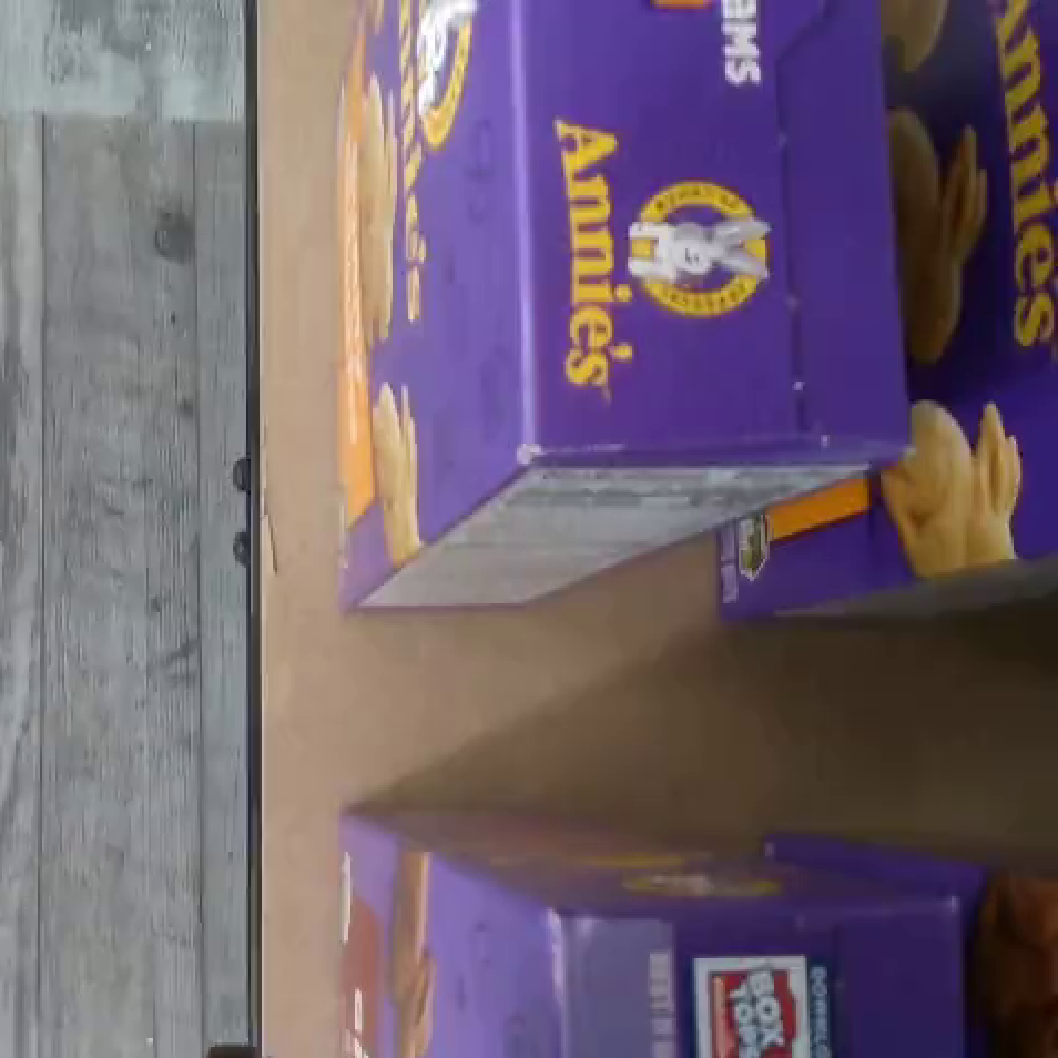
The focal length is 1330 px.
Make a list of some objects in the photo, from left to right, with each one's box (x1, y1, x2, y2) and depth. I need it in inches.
purple cracker box: [337, 0, 907, 606]; 6.0 in
purple cracker box: [719, 0, 1058, 619]; 9.6 in

